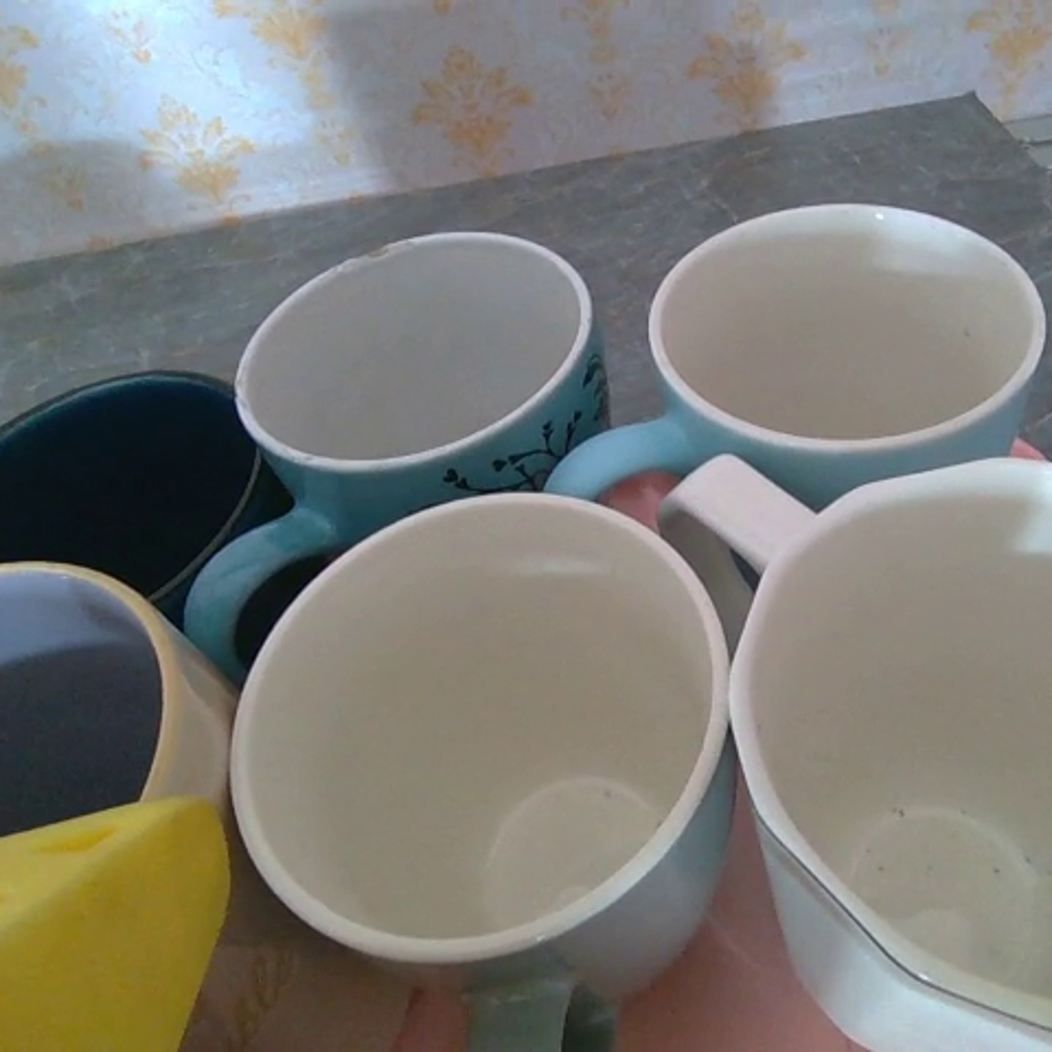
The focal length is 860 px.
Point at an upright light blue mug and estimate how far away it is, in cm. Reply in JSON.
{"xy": [478, 724], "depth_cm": 19.2}
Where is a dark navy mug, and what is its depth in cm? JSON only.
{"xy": [95, 472], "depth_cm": 23.2}
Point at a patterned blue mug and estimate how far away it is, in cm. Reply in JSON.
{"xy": [413, 351], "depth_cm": 22.0}
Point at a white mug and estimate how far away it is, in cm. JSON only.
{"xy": [1037, 702], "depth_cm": 16.5}
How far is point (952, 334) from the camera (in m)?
0.198
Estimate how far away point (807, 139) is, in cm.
44.8
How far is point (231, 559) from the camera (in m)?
0.179
